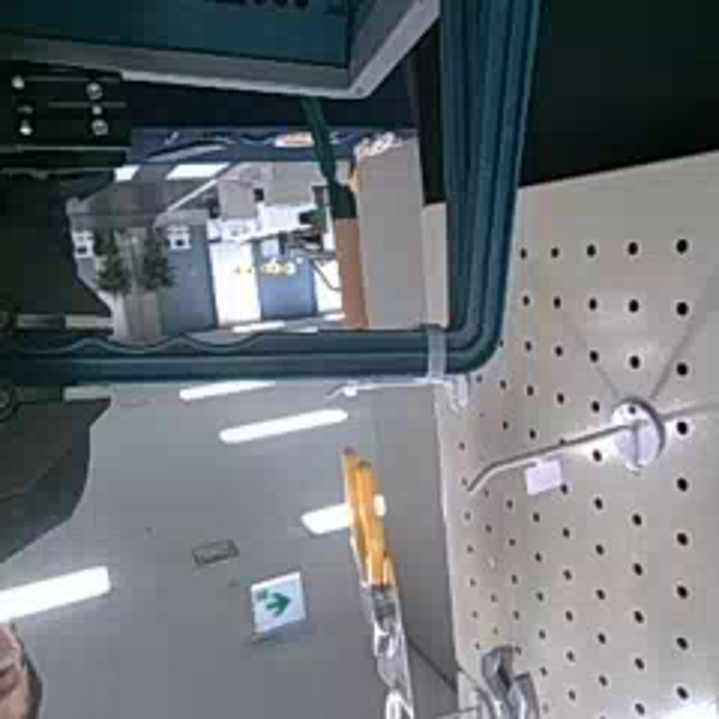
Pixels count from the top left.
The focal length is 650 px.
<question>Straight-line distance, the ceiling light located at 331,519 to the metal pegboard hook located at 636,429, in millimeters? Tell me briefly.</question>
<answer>About 3680 mm apart.</answer>
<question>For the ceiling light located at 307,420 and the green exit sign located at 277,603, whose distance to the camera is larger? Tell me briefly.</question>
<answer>The ceiling light sits farther back.</answer>
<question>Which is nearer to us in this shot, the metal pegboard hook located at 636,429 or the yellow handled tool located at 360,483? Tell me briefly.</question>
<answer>The metal pegboard hook is in front.</answer>
